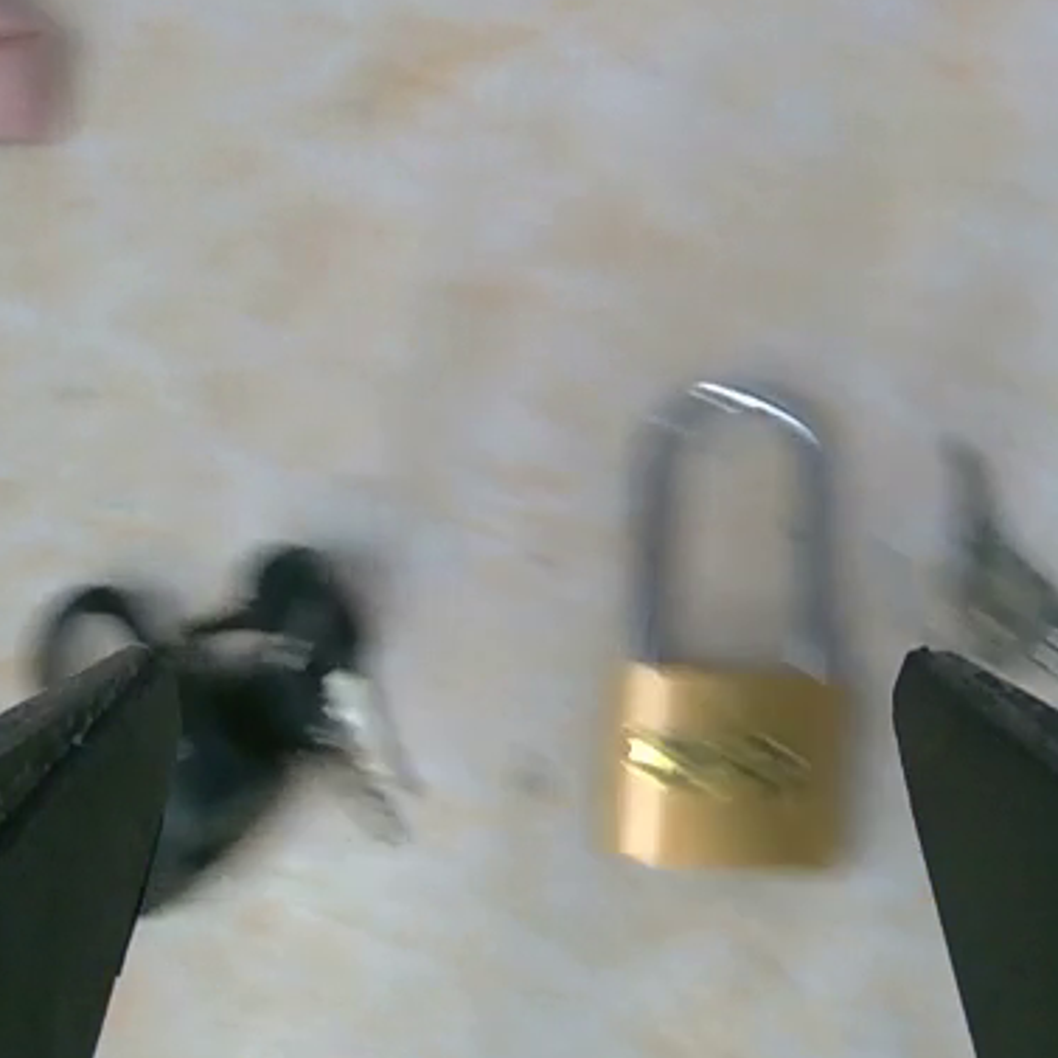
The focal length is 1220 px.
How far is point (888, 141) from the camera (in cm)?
31.3
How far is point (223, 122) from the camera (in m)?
0.382
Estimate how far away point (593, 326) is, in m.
0.329
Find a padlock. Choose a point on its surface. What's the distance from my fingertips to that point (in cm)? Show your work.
Where the fingertips would meet: at (543, 670), depth: about 14.9 cm
Padlock: at (728, 733), depth: about 28.7 cm
Ahead = object depth - fingertip depth = 28.7 - 14.9 = 13.8 cm
Right of the fingertips: about 4.0 cm
Down from the fingertips: about 3.4 cm
Total distance = sqrt(ahead^2 + right^2 + down^2) = sqrt(13.8^2 + 4.0^2 + 3.4^2) = 14.8 cm
